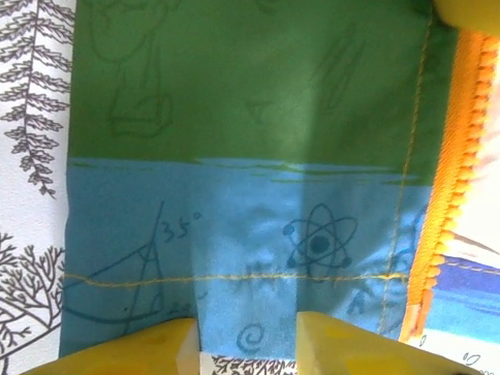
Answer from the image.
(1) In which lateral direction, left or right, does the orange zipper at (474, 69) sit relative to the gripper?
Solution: right
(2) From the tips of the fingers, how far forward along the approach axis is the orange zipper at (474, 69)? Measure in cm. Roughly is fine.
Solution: 4 cm
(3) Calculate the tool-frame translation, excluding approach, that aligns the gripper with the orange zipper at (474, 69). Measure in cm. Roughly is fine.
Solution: 6 cm to the right, then 5 cm up
